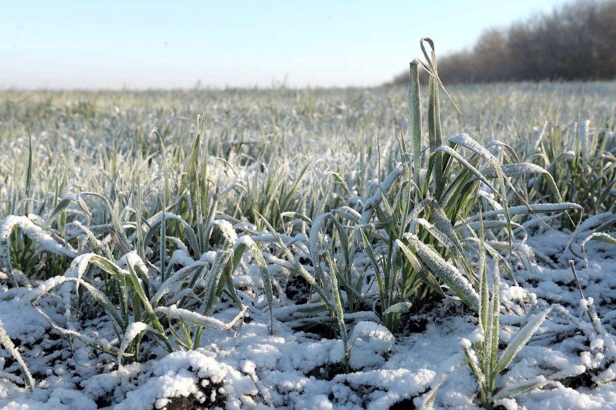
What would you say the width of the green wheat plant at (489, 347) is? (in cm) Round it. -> Roughly 7 cm.
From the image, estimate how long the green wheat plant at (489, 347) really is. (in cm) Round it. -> I'd guess 14 cm.
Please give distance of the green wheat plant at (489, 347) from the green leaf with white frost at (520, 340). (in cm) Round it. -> They're about 3 cm apart.
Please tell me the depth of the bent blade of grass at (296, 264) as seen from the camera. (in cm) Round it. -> Close to 63 cm.
